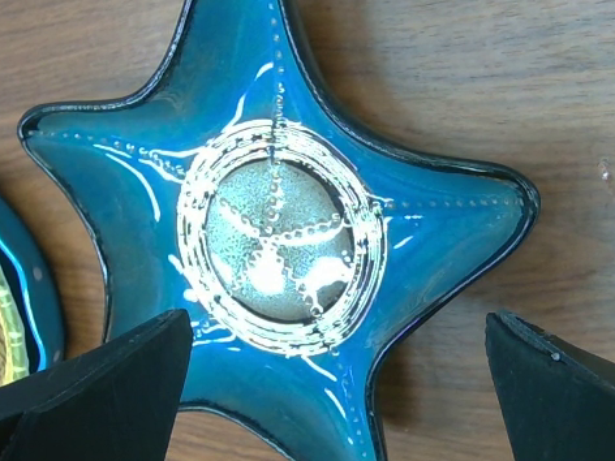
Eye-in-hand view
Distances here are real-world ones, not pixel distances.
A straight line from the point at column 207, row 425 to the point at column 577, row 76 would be 25cm long.
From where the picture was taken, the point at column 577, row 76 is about 17cm away.
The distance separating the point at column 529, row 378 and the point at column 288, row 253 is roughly 13cm.
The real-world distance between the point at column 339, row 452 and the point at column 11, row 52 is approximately 26cm.
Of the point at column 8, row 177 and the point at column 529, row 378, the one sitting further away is the point at column 8, row 177.
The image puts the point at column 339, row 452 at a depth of 21cm.
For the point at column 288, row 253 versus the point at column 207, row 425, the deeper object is the point at column 207, row 425.
